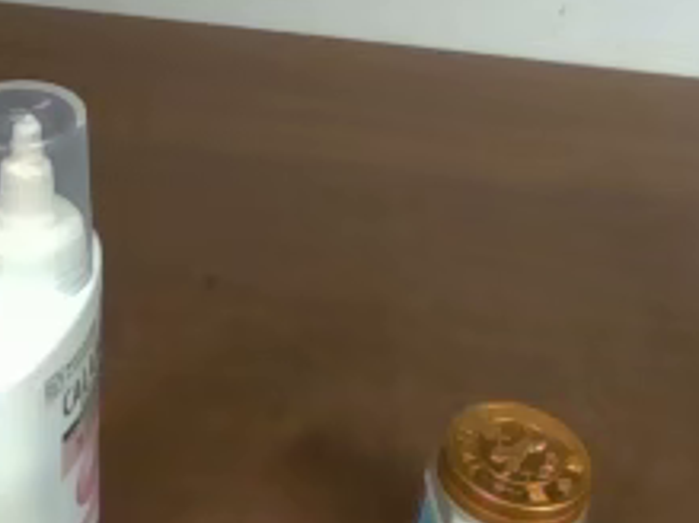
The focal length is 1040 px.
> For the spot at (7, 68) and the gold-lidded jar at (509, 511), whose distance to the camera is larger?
spot at (7, 68)
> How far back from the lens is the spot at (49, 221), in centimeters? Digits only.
21.9
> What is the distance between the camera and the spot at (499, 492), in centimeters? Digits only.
27.2
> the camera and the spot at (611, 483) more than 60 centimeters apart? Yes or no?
no
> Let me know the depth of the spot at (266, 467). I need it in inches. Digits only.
13.1
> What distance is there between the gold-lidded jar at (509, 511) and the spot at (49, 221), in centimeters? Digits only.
13.6
